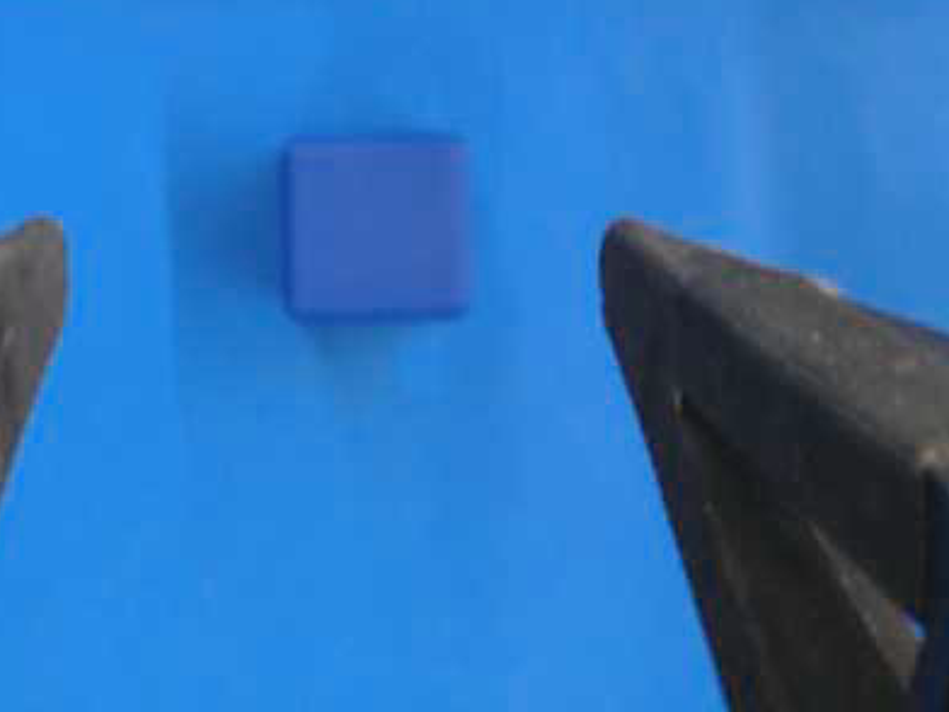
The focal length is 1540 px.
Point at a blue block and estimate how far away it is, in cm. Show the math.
Position in the image: (376, 228)
Edges: (282, 227), (468, 227)
Size in the image = 468 - 282 = 186 px
Actual size ≈ 4.1 cm
Depth = focal length · actual size / size in the image = 1540 · 4.1 / 186 = 33.9 cm
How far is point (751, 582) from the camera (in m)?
0.128
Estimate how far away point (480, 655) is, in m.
0.376
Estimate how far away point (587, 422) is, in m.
0.376
